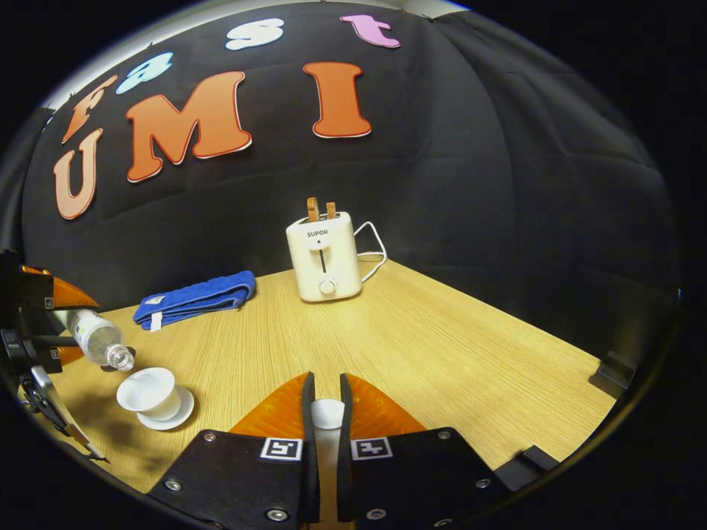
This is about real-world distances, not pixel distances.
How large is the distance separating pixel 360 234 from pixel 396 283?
11.29 inches

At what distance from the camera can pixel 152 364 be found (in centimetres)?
26.3

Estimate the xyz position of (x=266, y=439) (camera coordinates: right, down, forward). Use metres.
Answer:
(-0.029, 0.073, 0.060)

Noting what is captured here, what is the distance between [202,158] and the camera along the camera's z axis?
488mm

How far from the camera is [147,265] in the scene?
518mm

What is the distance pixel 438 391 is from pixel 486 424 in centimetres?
6.9

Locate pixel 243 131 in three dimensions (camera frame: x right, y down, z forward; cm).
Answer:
(-28.0, -41.5, 49.7)

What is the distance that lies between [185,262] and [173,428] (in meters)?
0.578

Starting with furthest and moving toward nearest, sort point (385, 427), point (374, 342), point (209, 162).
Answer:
point (209, 162) → point (374, 342) → point (385, 427)

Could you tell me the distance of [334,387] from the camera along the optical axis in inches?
8.99

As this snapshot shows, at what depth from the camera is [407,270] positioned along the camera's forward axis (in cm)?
58.0

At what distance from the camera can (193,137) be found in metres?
0.451

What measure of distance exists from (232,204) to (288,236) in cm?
27.5

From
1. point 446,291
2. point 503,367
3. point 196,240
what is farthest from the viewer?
point 196,240

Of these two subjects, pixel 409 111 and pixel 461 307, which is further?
pixel 409 111

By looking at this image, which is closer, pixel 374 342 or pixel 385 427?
pixel 385 427

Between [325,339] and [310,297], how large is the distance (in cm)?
14.8

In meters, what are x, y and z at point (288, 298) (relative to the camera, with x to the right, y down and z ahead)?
(-0.145, 0.085, 0.511)

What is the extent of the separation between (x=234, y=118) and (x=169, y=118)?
8.18 inches

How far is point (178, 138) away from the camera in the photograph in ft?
1.418

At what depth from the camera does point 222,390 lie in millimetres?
223

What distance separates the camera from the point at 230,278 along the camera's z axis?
24.64 inches
